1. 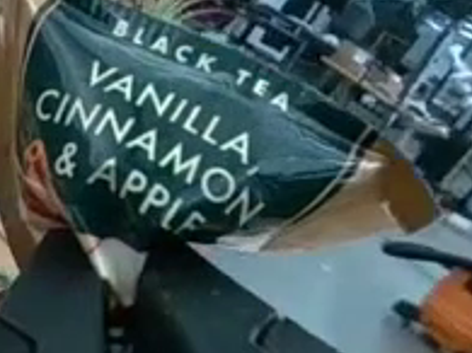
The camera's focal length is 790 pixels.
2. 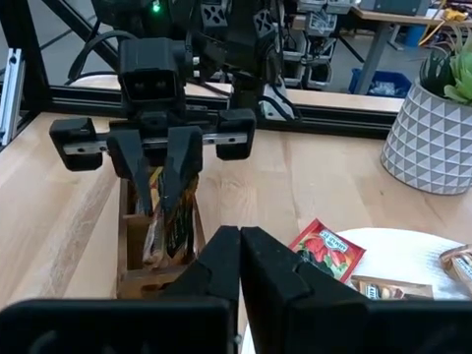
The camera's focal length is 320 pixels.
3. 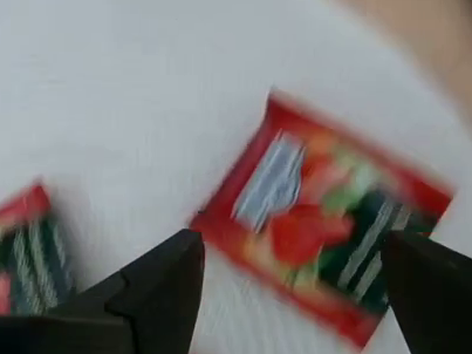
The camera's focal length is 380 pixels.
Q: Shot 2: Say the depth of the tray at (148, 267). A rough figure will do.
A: I'd say 24 cm.
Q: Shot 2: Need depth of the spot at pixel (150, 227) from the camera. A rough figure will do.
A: Around 25 cm.
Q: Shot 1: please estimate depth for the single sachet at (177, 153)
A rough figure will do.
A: 10 cm.
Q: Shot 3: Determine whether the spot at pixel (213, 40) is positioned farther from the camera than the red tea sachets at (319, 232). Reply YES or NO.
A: YES
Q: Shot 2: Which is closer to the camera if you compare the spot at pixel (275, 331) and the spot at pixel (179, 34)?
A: That's the spot at pixel (275, 331).
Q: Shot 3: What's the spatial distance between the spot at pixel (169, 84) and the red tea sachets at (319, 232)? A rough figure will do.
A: Around 9 cm.
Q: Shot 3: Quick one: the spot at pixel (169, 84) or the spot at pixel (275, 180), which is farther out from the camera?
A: the spot at pixel (169, 84)
